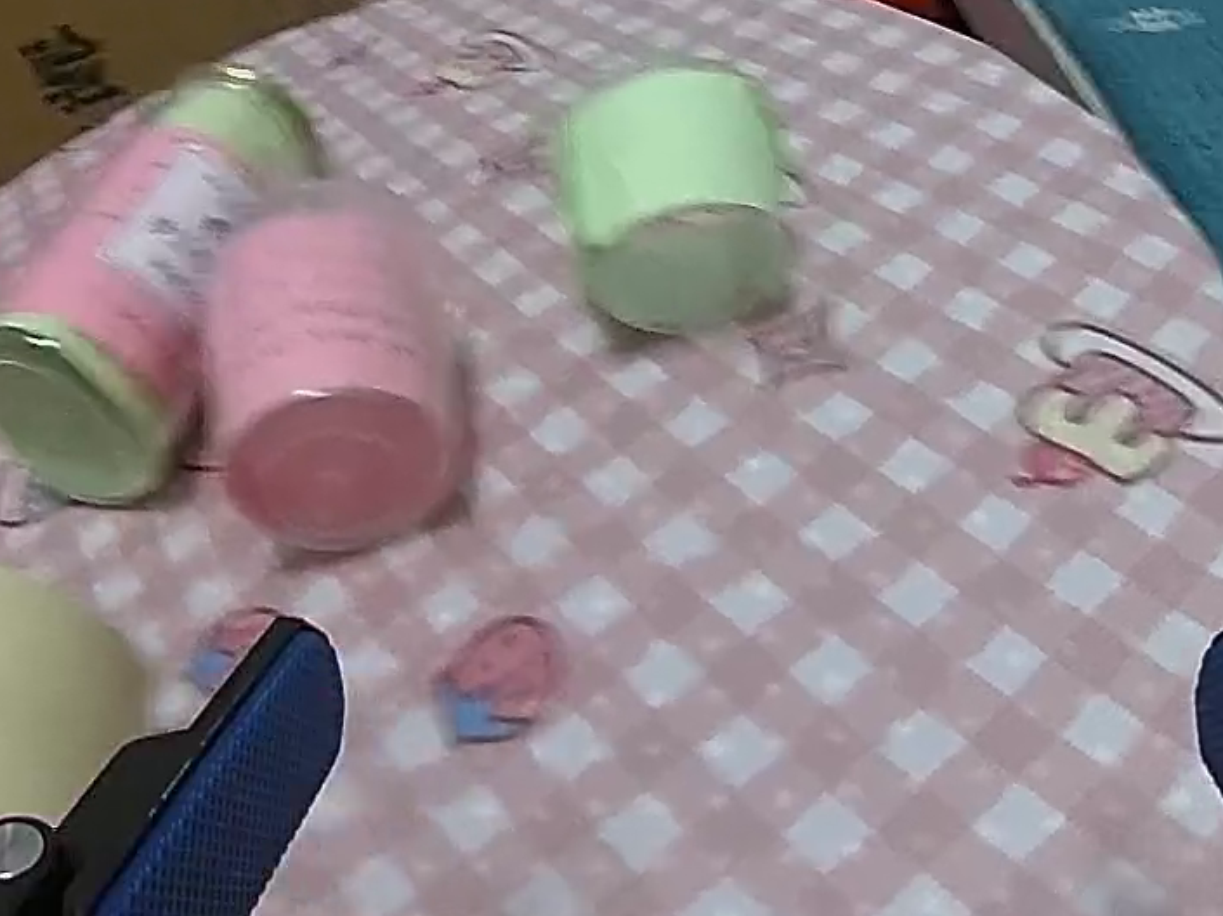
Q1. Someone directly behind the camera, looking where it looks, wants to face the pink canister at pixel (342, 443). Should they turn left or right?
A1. left

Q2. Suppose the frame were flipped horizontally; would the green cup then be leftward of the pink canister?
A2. yes

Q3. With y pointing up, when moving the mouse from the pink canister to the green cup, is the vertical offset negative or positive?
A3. positive

